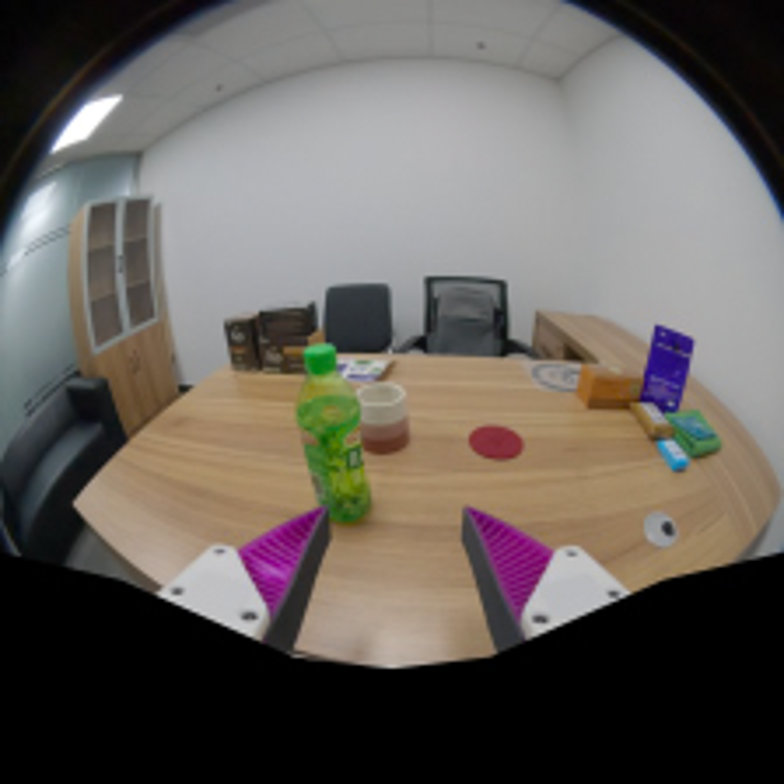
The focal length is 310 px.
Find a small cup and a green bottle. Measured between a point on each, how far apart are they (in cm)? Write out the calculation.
Small cup: at (386, 418), depth ≈ 42.2 cm
Green bottle: at (327, 407), depth ≈ 27.2 cm
Difference in the image plane ≈ 5.5 cm
Depth difference = 42.2 − 27.2 = 15.0 cm
Straight-line distance = √(difference in the image plane² + depth difference²) = √(5.5² + 15.0²) = 16.0 cm
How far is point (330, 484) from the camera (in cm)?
30.2
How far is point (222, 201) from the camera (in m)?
1.598
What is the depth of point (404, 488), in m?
0.378
